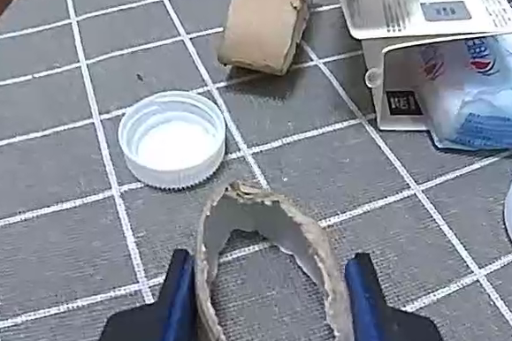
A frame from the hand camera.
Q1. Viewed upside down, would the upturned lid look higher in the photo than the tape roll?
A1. Yes

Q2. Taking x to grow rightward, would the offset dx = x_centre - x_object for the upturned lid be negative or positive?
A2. Positive

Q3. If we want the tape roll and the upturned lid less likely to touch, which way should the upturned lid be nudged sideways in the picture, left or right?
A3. Left

